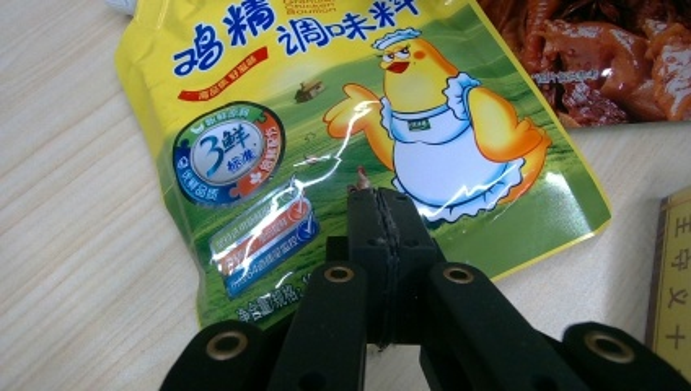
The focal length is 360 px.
- In this image, which is closer: the surface at x=191, y=285 or the surface at x=87, y=96?
- I'd say the surface at x=191, y=285.
- Estimate the camera's range to the pouch at x=326, y=105.
- 12.2 centimetres, roughly.
- How far is the pouch at x=326, y=105 away from the surface at x=261, y=43?
- Around 4.3 centimetres, point to point.
